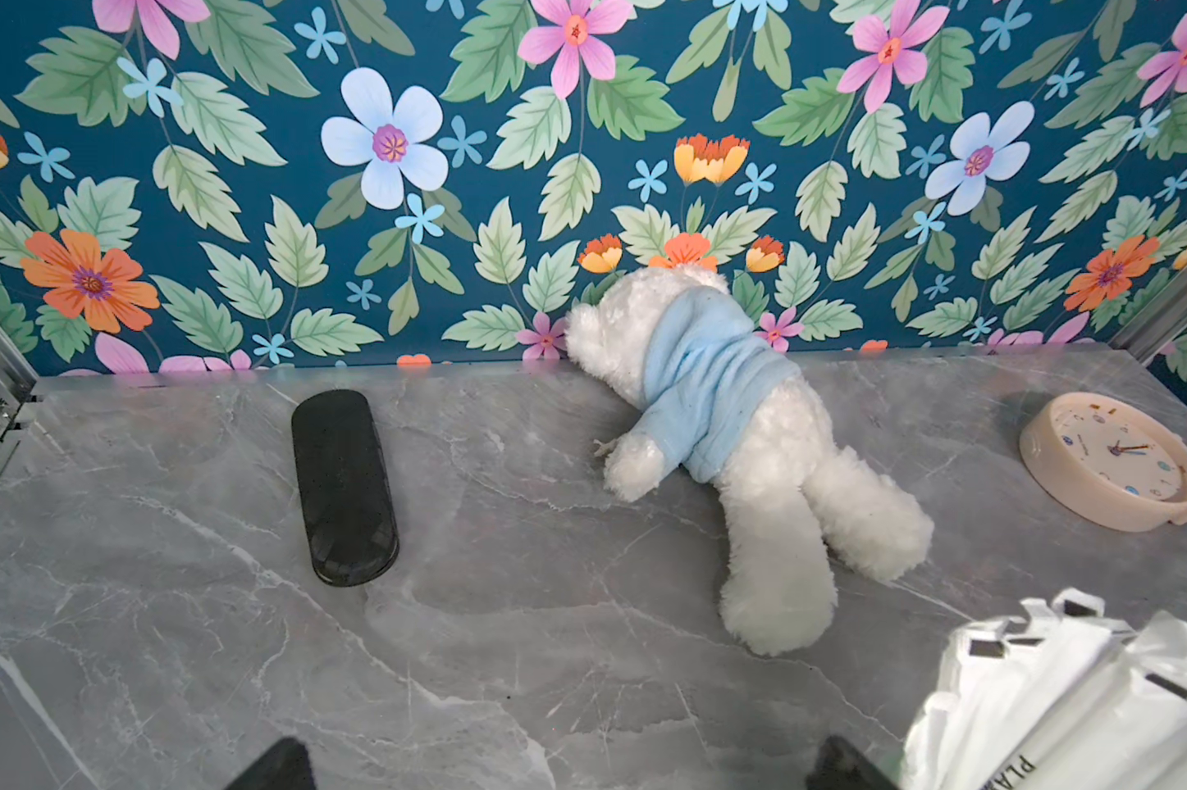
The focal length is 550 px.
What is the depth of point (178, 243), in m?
0.425
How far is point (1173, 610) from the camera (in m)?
0.438
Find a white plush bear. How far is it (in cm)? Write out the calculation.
Location: (802, 492)
Endpoints: (599, 301), (832, 577)
Apparent size = √((832 − 599)² + (577 − 301)²) = 361 px
Real size ≈ 25.9 cm
Distance from the camera = focal length × real size ÷ apparent size = 550 × 25.9 ÷ 361 = 39.5 cm
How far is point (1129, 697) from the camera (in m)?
0.139
